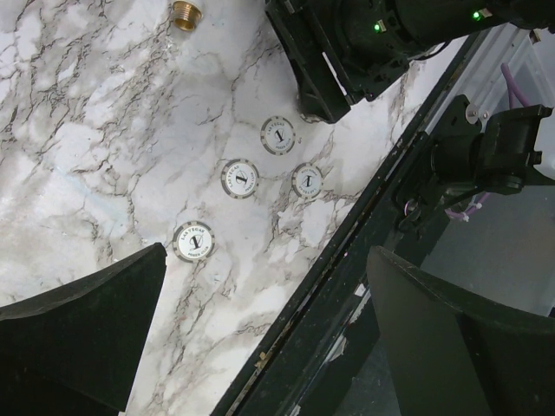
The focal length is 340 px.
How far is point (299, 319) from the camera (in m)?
0.40
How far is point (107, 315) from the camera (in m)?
0.10
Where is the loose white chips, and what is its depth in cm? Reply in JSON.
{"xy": [240, 178], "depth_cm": 34.0}
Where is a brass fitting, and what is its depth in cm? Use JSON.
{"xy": [183, 13], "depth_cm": 28.3}
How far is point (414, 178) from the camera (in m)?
0.45
